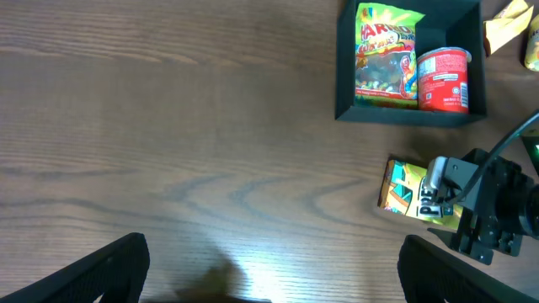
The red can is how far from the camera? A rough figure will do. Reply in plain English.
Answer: From the lens, the red can is about 40 cm away.
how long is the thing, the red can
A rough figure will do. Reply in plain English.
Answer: The actual length of the red can is close to 9 cm.
